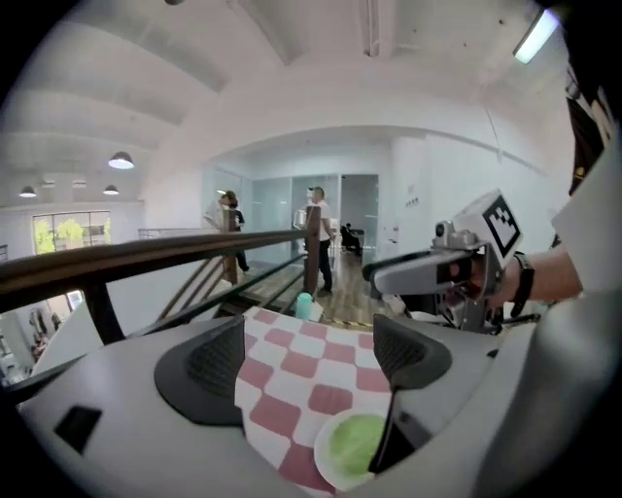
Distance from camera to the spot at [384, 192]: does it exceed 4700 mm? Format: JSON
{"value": false}
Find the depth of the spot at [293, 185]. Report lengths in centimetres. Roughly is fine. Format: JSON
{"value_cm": 376}
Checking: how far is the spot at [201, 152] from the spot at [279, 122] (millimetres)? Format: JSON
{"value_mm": 1737}
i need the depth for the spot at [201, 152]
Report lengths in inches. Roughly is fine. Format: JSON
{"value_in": 82}
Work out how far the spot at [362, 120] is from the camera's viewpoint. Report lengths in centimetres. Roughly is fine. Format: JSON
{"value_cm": 124}
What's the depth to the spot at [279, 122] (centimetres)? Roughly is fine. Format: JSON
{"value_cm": 152}
